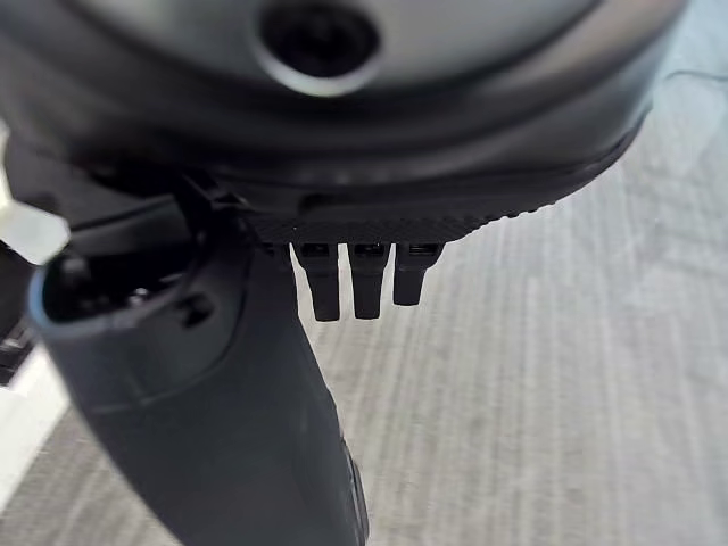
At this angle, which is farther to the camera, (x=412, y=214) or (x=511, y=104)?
(x=412, y=214)

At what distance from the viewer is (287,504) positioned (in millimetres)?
73

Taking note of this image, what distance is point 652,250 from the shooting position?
32.50 inches

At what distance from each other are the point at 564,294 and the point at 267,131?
2.803 ft

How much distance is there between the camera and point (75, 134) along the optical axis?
47 mm

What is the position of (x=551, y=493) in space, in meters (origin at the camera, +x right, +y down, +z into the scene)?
(0.324, 0.355, 0.587)

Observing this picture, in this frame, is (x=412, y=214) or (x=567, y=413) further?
(x=567, y=413)

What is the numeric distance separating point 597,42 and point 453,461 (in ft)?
2.196

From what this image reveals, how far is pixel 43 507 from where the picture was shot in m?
0.537

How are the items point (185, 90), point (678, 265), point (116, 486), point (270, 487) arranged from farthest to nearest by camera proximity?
point (678, 265) > point (116, 486) > point (270, 487) > point (185, 90)

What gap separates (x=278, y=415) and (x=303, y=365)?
0.44 inches

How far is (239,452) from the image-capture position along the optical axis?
62mm

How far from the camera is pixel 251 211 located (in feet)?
0.208

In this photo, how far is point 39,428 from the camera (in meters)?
0.530

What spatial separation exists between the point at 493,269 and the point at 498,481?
1.409 feet

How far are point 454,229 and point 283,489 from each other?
0.236ft

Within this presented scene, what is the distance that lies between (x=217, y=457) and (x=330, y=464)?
0.102ft

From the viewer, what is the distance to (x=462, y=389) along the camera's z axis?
66.1cm

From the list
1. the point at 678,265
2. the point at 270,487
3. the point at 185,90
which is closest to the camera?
the point at 185,90

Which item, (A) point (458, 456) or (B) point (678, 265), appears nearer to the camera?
(A) point (458, 456)

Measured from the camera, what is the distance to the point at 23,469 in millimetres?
514

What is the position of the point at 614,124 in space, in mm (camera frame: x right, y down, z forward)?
(41, -26, 55)

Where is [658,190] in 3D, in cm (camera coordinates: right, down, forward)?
(79.6, -25.6, 91.7)
